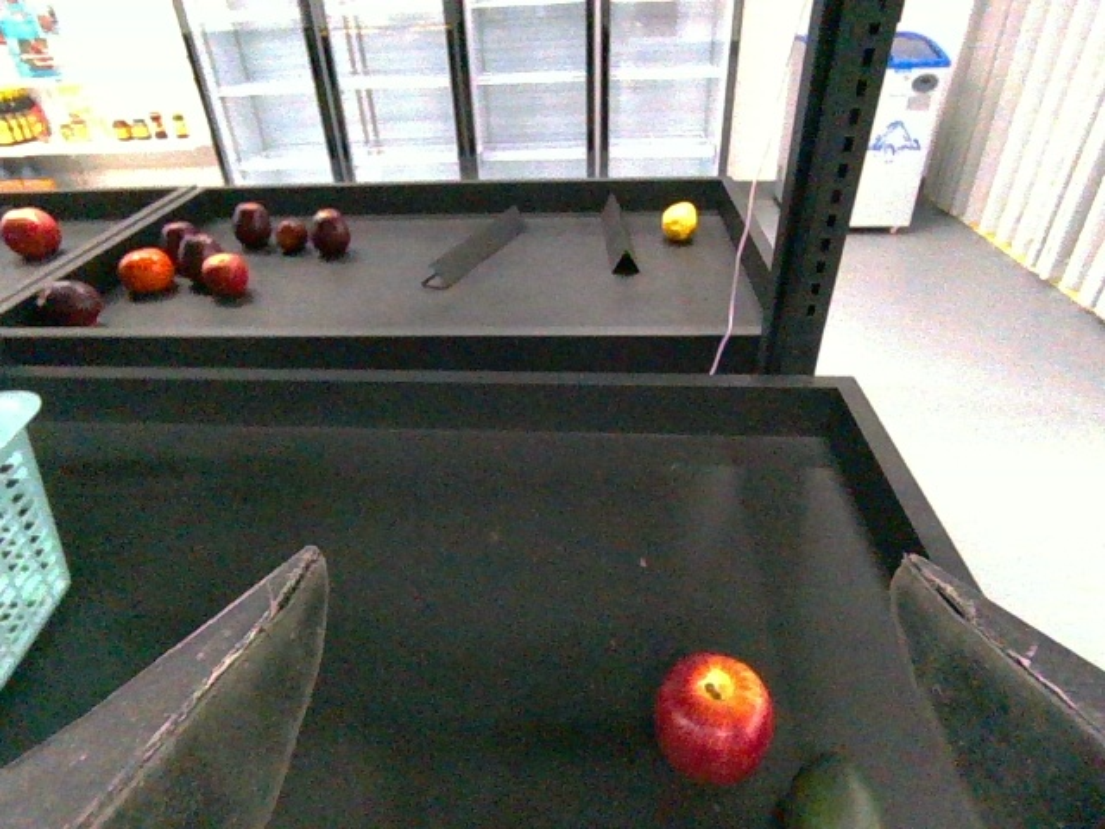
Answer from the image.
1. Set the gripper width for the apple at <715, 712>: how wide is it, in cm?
Roughly 7.7 cm.
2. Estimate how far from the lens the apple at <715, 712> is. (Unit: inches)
I'd estimate 17.5 in.
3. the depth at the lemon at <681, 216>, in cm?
It's about 133.0 cm away.
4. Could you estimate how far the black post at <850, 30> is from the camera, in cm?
I'd say 59.6 cm.
